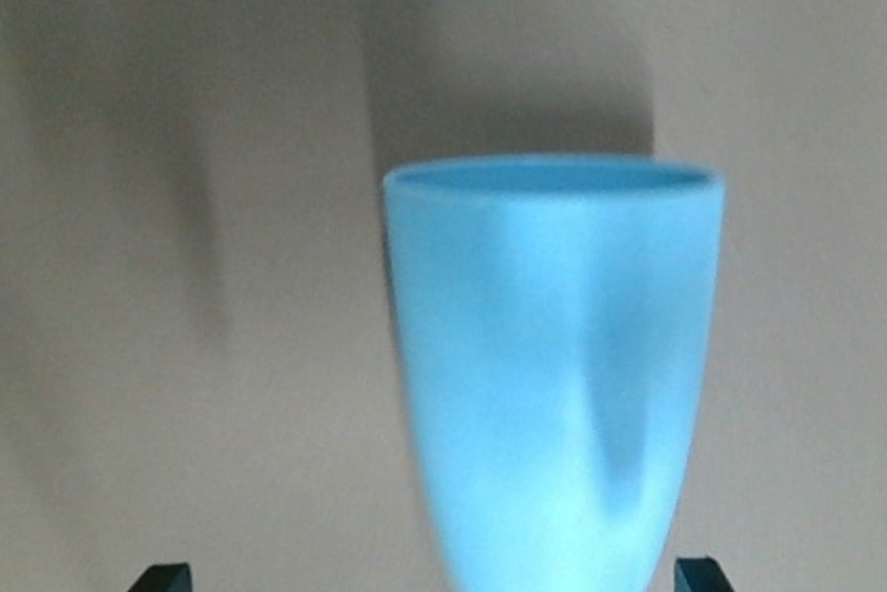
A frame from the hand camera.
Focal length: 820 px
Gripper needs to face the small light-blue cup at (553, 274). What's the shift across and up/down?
1.0 inches to the right, 2.3 inches up

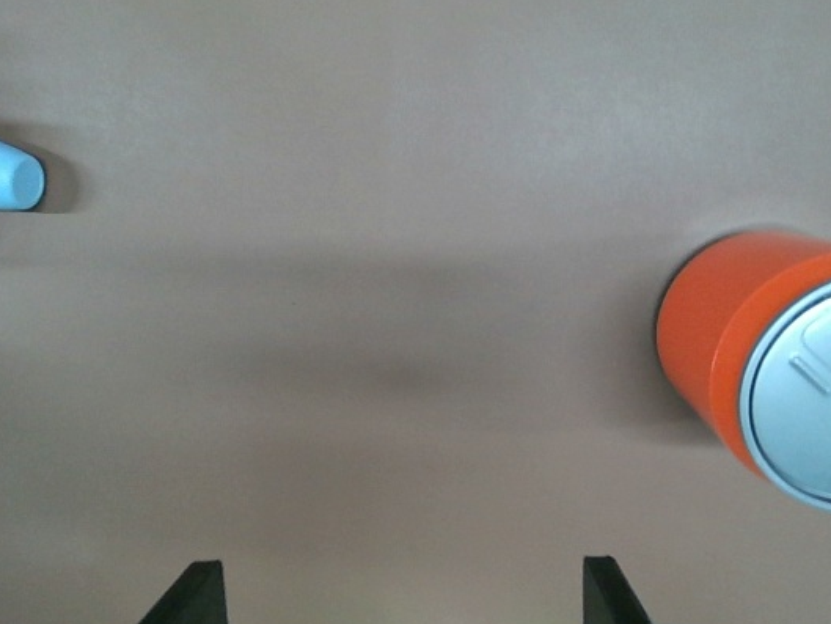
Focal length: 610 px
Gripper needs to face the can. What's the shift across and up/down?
9.4 inches to the right, 1.4 inches up

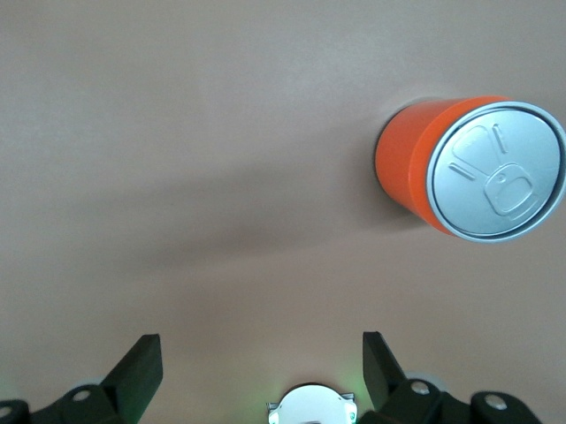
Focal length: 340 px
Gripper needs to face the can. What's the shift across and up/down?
9.0 inches to the right, 3.5 inches up

